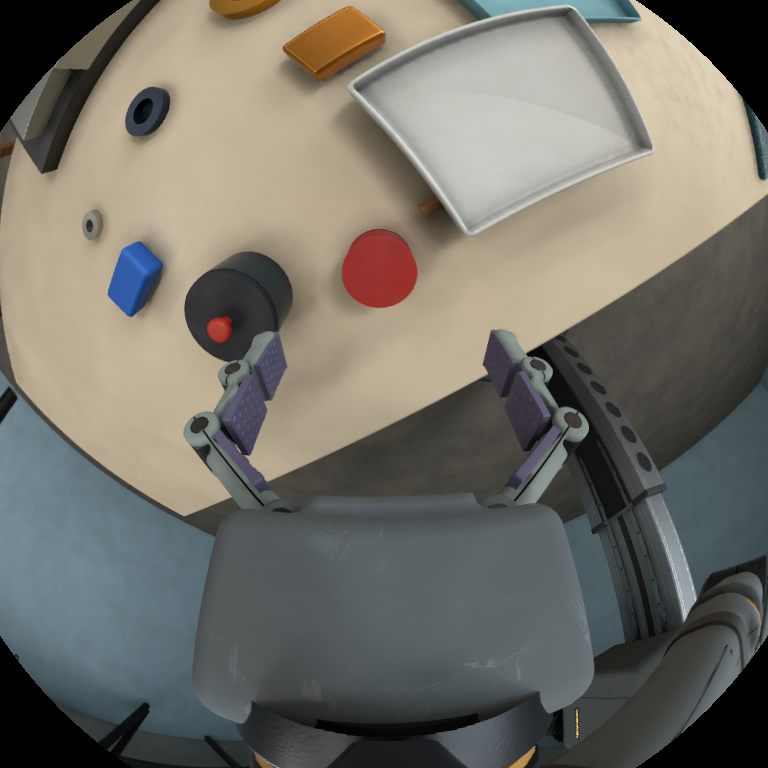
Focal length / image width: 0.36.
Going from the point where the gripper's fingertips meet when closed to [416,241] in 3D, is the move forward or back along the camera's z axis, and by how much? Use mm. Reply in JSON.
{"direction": "forward", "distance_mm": 125}

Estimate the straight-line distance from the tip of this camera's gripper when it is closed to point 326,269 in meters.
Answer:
0.190

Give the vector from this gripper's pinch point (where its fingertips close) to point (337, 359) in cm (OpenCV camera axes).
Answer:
(-6.3, -1.3, 22.6)

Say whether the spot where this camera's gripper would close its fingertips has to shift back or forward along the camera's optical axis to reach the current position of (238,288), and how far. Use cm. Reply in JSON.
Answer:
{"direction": "forward", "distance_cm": 8.4}

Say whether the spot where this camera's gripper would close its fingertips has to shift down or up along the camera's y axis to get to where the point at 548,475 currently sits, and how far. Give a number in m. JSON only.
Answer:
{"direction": "down", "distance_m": 0.049}

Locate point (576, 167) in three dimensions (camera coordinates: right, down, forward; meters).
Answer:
(0.189, -0.212, 0.164)

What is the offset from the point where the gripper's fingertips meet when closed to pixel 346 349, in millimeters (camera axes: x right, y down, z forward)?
(-49, -25, 216)

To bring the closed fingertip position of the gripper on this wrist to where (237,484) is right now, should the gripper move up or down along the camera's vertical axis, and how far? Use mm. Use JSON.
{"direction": "down", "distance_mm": 50}

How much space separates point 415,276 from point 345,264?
65 millimetres

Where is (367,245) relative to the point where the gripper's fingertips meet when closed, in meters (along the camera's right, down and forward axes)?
(-0.015, -0.102, 0.083)

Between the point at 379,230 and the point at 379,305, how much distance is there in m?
0.079

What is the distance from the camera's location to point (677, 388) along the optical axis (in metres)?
1.484

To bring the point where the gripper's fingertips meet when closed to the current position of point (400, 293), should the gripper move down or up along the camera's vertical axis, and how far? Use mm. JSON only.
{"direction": "up", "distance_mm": 66}

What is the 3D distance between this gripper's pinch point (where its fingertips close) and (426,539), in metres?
0.106

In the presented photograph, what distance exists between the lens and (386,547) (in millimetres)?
43

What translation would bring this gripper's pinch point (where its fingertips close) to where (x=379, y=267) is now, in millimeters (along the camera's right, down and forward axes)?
(-5, -86, 97)

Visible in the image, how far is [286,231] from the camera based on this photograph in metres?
0.250

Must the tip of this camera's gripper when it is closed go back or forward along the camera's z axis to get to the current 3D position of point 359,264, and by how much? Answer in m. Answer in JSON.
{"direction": "forward", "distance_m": 0.094}

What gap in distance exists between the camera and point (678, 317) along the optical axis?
1.044 metres

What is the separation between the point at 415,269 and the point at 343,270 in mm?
66
